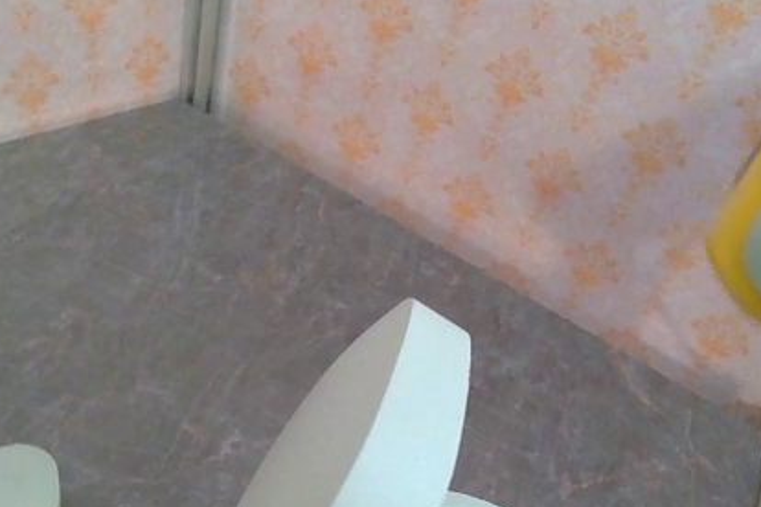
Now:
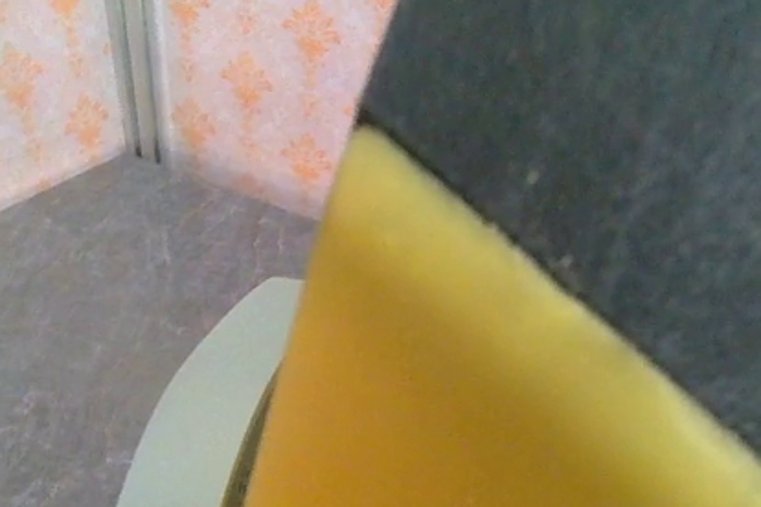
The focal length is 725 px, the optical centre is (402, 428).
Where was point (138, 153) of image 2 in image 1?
[190, 101]
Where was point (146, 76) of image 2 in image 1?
[213, 27]
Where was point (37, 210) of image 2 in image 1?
[87, 136]
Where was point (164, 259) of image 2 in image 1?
[208, 208]
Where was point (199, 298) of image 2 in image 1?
[238, 251]
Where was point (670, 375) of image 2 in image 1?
out of view
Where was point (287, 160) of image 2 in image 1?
[337, 136]
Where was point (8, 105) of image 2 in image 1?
[78, 28]
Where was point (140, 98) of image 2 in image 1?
[203, 47]
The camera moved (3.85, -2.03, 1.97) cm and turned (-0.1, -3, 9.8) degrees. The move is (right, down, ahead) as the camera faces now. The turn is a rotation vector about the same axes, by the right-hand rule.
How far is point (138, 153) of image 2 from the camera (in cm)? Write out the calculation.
In image 1: (190, 101)
Lens distortion: small
Corrected for the turn = (190, 101) rotated by (0.1, 3, -9.8) degrees = (179, 142)
Disparity in x = 179 - 138 = 41 px
Pixels from centre = 179 - 402 = -223 px
Depth = (focal length × move right - pixels from centre × move ahead) / disparity = (725 × 3.85 - (-223) × 1.97) / 41 = (2791.25 - (-439.31)) / 41 = 3230.56 / 41 = 78.8 cm
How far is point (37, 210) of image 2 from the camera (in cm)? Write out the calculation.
In image 1: (87, 136)
Lens distortion: small
Corrected for the turn = (87, 136) rotated by (0.1, 3, -9.8) degrees = (87, 195)
Disparity in x = 87 - 37 = 50 px
Pixels from centre = 87 - 402 = -315 px
Depth = (focal length × move right - pixels from centre × move ahead) / disparity = (725 × 3.85 - (-315) × 1.97) / 50 = (2791.25 - (-620.55)) / 50 = 3411.8 / 50 = 68.2 cm
